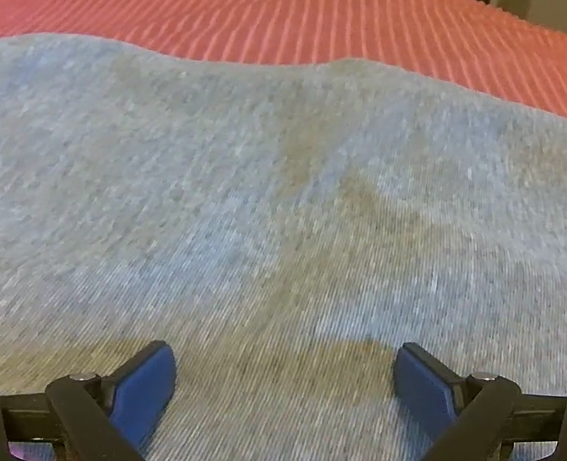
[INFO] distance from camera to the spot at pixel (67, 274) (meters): 0.167
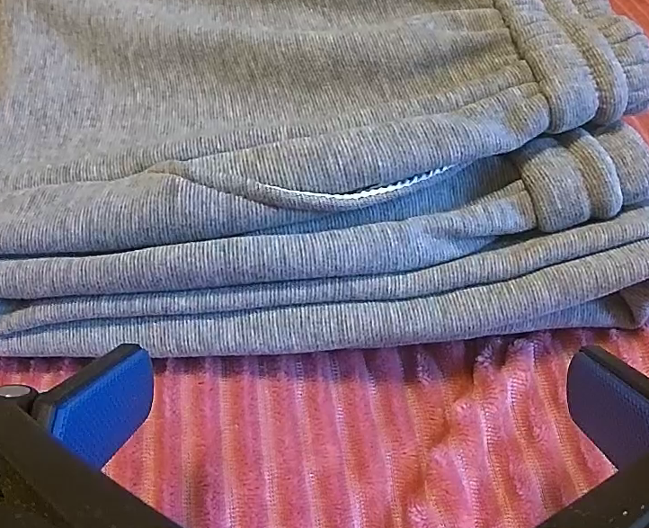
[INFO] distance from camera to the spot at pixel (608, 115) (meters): 0.226
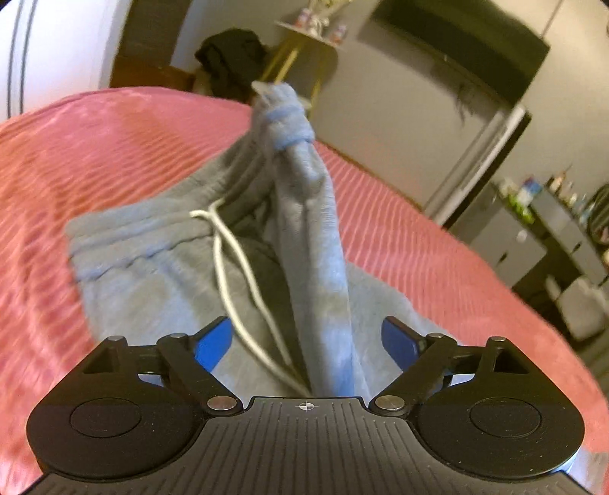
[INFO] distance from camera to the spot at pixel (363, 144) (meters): 1.753
